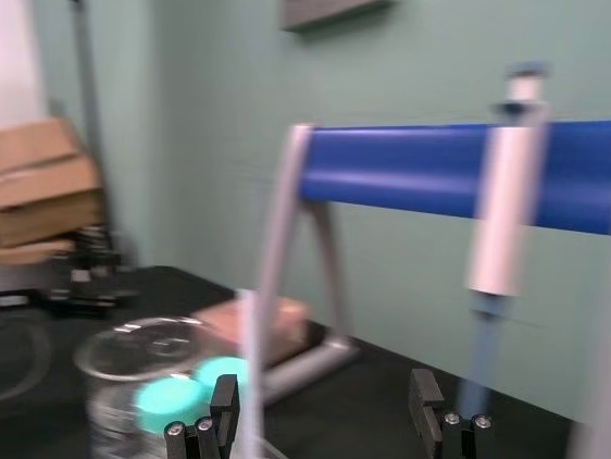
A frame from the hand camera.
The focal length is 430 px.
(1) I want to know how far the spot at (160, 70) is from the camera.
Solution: 134.5 centimetres
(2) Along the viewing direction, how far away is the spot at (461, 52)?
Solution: 67.8 centimetres
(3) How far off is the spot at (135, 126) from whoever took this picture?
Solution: 154.5 centimetres
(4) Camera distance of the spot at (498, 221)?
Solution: 25.7 centimetres
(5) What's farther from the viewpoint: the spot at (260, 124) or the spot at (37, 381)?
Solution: the spot at (260, 124)
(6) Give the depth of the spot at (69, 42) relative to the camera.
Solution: 191.4 centimetres
